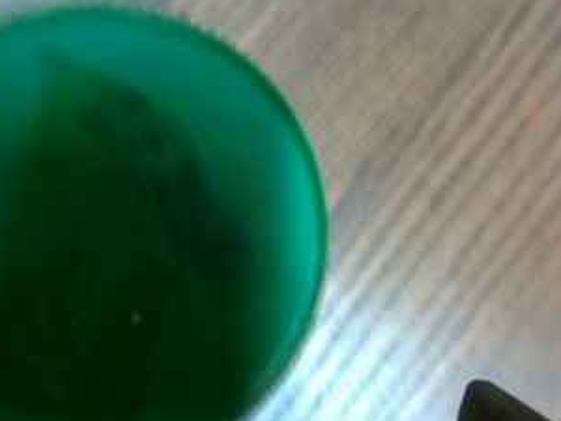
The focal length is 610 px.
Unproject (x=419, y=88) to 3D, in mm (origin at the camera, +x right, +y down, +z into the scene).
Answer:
(41, -37, 193)

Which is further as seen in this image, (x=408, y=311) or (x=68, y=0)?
(x=408, y=311)

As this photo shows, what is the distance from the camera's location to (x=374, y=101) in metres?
0.187

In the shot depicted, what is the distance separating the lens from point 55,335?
0.080 meters

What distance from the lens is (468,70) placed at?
0.651 ft

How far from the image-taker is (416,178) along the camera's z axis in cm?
19.8

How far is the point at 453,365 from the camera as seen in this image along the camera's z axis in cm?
21.5

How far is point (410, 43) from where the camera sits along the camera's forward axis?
0.189 m

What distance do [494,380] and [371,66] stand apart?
11.9 centimetres

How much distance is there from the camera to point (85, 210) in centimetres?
7.8

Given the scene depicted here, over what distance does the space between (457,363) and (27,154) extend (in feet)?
0.586

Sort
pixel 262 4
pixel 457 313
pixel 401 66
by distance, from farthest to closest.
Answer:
1. pixel 457 313
2. pixel 401 66
3. pixel 262 4

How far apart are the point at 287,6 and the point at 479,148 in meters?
0.079

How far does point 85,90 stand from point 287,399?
0.464 ft

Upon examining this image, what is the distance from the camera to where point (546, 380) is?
233 millimetres

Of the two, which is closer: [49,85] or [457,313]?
[49,85]

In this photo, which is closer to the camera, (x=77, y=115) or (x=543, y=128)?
(x=77, y=115)

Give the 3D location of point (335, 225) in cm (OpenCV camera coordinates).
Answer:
(1.6, 0.4, 18.9)

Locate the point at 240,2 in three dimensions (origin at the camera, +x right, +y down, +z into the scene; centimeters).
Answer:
(-1.1, -5.7, 16.5)

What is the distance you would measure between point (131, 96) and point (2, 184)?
2.0cm

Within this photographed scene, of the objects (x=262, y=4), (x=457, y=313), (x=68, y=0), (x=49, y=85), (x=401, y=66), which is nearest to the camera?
(x=49, y=85)

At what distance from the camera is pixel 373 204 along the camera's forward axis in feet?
0.633
